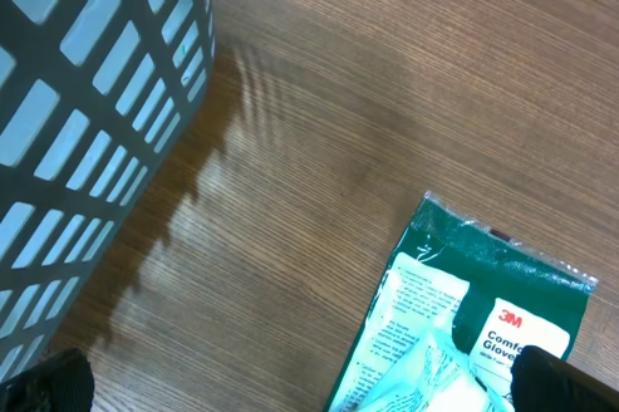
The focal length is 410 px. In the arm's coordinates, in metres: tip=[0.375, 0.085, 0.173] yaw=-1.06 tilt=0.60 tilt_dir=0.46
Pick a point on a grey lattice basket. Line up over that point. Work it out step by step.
Grey lattice basket: at (54, 86)
Spot straight below the gripper: (293, 314)
Gap right in the picture ≈ -0.074 m
Gap up in the picture ≈ 0.077 m
Picture right, in the arm's axes = (cos(yaw), sin(yaw)) = (cos(-1.06), sin(-1.06)) = (0.489, -0.872)
Picture up, in the arm's axes = (-sin(yaw), cos(yaw)) = (0.872, 0.489)
Move = gap right × picture right + gap up × picture up = -0.074 × (0.489, -0.872) + 0.077 × (0.872, 0.489) = (0.031, 0.102) m
Target = tip + move = (0.375, 0.085) + (0.031, 0.102) = (0.406, 0.187) m
Distance to move = √(0.031² + 0.102²) = 0.107 m
Lined up before the move (within 0.02 m)? 0.107 ≥ 0.02, so no
